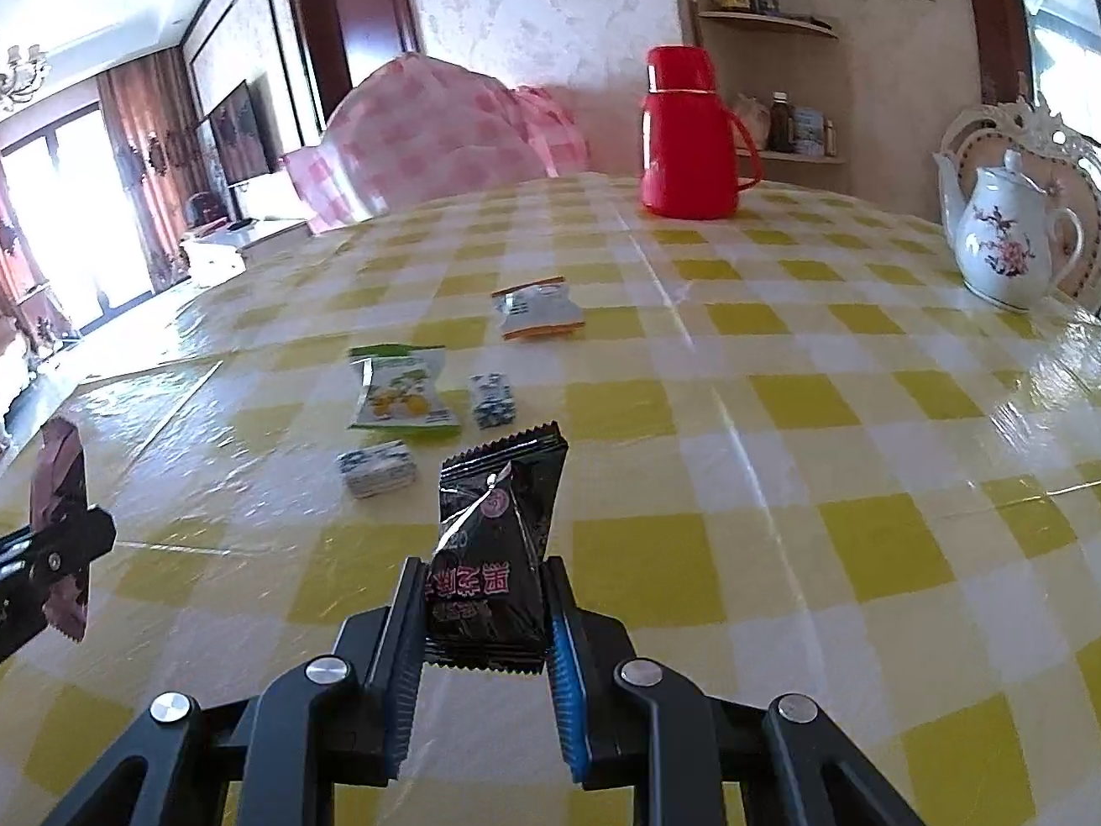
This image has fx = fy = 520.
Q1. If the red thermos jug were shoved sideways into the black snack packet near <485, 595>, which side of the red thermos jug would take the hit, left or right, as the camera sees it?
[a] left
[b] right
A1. a

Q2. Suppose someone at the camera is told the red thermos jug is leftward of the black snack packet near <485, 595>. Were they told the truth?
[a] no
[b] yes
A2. a

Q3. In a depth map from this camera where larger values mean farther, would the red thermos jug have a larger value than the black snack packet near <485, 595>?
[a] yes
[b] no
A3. a

